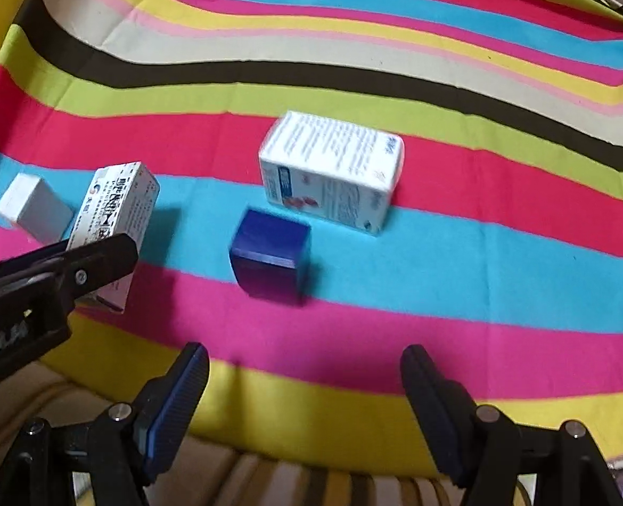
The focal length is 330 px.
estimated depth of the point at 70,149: 22.3 centimeters
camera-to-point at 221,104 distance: 23.5 centimeters
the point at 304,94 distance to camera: 23.8 centimeters
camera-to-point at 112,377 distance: 14.3 centimeters
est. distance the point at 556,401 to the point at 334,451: 12.9 centimeters
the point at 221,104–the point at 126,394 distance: 21.5 centimeters
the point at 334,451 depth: 13.0 centimeters
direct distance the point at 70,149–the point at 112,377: 20.8 centimeters
